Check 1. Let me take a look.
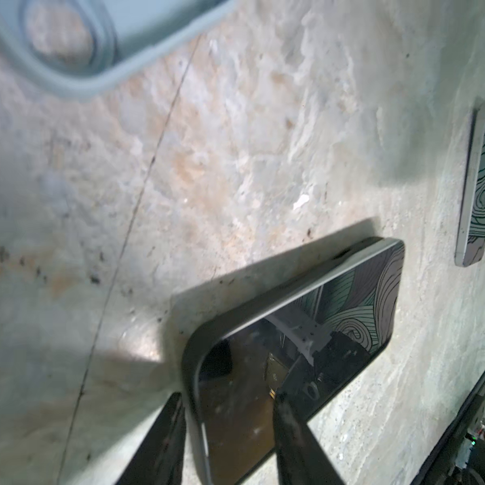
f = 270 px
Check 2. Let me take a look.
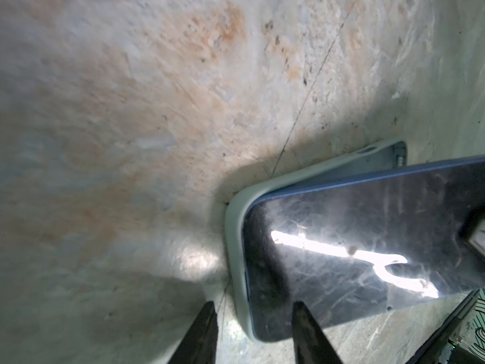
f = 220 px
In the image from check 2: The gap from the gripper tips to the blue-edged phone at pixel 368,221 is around 66 mm.
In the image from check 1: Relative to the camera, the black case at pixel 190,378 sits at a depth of 93 mm.
